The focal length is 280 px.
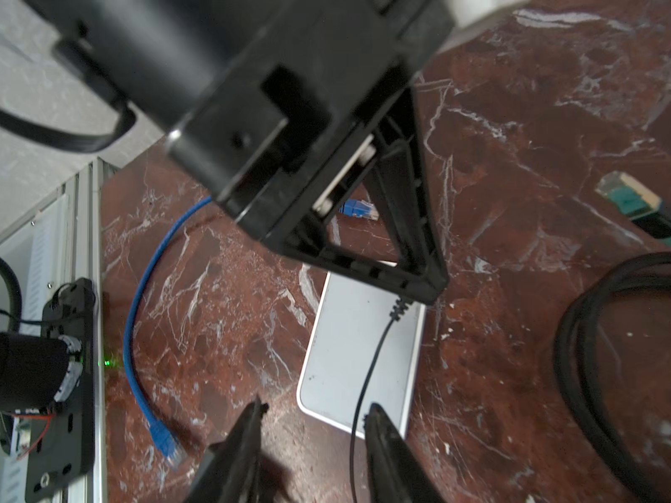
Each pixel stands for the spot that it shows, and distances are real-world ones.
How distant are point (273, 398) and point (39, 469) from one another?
0.24m

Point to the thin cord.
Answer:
[366,382]

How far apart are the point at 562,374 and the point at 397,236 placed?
0.10m

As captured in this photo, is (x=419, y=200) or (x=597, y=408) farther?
(x=597, y=408)

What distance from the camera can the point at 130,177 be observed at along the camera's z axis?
0.38m

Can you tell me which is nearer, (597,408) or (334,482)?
(597,408)

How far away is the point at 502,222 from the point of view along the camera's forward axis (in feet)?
0.70

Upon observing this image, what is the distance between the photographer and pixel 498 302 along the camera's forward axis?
195 mm

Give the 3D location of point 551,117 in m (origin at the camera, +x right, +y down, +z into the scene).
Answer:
(0.162, -0.095, 0.233)

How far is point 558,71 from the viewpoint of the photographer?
24.6 cm

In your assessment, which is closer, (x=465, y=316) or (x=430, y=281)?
(x=430, y=281)

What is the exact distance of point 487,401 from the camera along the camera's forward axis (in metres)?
0.18

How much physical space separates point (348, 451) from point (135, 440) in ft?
0.62

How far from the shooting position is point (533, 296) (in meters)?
0.19

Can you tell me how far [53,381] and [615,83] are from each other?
20.63 inches

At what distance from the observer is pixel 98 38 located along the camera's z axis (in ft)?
0.21

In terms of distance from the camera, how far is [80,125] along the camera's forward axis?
1.284ft

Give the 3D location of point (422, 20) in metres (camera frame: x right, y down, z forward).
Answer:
(0.020, -0.050, 0.069)
